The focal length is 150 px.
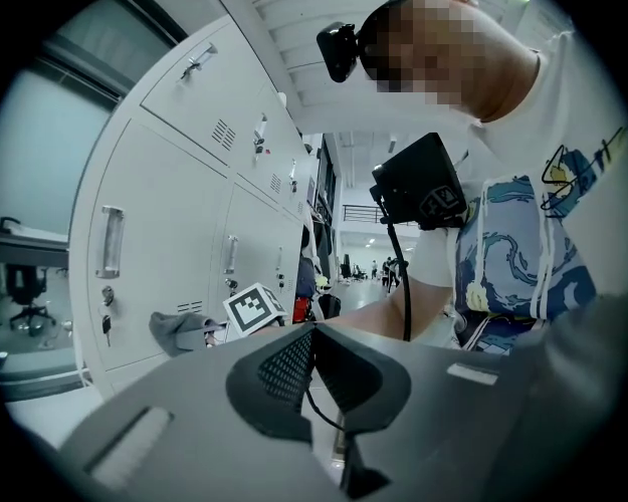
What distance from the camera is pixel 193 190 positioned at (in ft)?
0.862

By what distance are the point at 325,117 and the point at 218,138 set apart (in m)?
1.598

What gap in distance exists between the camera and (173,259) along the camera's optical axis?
239 millimetres

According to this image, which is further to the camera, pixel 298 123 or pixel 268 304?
pixel 298 123

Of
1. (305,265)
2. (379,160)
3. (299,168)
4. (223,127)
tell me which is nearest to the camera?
(223,127)

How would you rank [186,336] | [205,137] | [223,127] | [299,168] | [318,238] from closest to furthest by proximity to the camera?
[186,336], [205,137], [223,127], [299,168], [318,238]

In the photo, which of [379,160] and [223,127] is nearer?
[223,127]

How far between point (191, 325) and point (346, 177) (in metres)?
6.004

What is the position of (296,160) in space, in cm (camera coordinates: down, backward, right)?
(-47.3, -71.7, -8.9)

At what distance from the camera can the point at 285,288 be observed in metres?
0.764

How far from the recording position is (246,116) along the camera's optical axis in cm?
34.7

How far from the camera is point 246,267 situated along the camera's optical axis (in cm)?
46.2

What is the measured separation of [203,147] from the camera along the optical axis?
25.9 cm

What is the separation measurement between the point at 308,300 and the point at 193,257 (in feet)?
4.143

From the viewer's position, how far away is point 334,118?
131.5cm

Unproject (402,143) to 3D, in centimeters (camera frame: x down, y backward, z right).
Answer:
(-318.5, -352.8, 258.9)

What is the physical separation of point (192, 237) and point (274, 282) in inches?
16.62

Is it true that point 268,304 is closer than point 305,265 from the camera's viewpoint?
Yes

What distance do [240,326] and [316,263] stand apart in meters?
1.282

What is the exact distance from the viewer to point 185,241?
0.862ft

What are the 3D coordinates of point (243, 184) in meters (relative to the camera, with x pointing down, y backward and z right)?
(-0.198, -0.404, -0.207)

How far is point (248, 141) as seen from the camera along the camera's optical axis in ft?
1.254

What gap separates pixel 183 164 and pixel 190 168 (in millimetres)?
18
